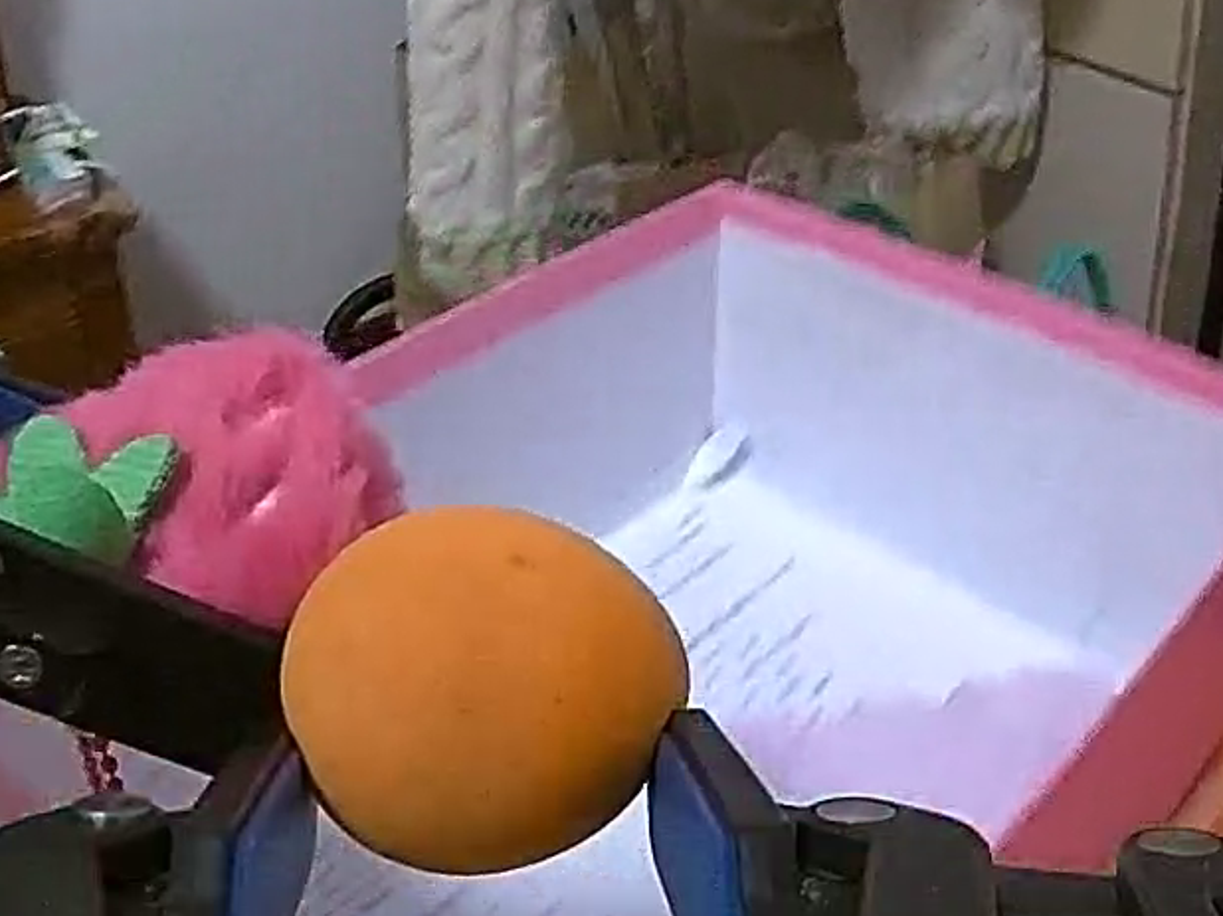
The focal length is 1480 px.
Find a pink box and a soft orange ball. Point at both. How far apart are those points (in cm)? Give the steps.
Pink box: at (954, 535), depth: about 43.2 cm
Soft orange ball: at (481, 687), depth: about 13.3 cm
Offset in the image plane: about 14.5 cm
Depth offset = 43.2 - 13.3 = 29.9 cm
Distance = sqrt(offset in the image plane^2 + depth offset^2) = sqrt(14.5^2 + 29.9^2) = 33.2 cm
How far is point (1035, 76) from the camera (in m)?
1.218
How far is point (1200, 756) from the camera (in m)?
0.354
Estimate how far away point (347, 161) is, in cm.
167.0
